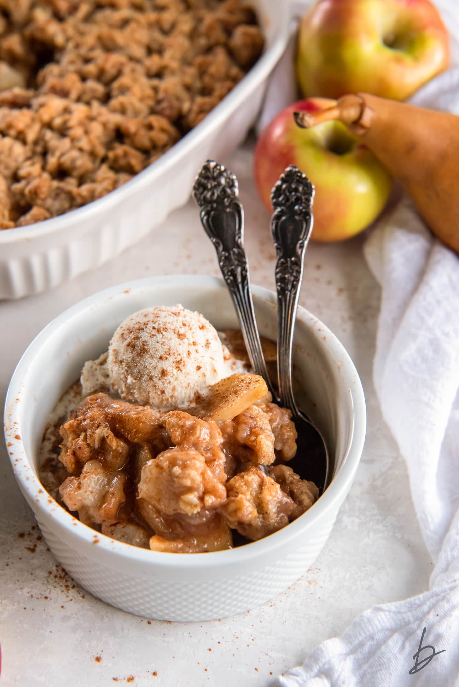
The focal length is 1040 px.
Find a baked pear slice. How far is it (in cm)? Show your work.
Pixel: (231, 396)
Edges: (194, 414), (264, 380)
Apparent size = √((264 - 194)² + (414 - 380)²) = 78 px
Physical size ≈ 2.8 cm
Depth = focal length × physical size / apparent size = 1040 × 2.8 / 78 = 37.3 cm
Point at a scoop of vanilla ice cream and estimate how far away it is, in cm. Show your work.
Pixel: (165, 357)
Edges: (97, 371), (221, 347)
Apparent size = √((221 - 97)² + (371 - 347)²) = 126 px
Physical size ≈ 4.8 cm
Depth = focal length × physical size / apparent size = 1040 × 4.8 / 126 = 39.6 cm
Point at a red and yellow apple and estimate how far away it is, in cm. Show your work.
Pixel: (326, 170)
Edges: (270, 123), (376, 217)
Apparent size = √((376 - 270)² + (217 - 123)²) = 142 px
Physical size ≈ 6.8 cm
Depth = focal length × physical size / apparent size = 1040 × 6.8 / 142 = 49.8 cm
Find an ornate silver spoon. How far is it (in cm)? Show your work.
Pixel: (287, 293)
Edges: (287, 169), (320, 488)
Apparent size = √((320 - 287)² + (488 - 169)²) = 321 px
Physical size ≈ 13.1 cm
Depth = focal length × physical size / apparent size = 1040 × 13.1 / 321 = 42.4 cm
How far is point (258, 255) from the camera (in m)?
0.521
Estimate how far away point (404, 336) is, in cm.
46.0
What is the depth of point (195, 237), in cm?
52.8
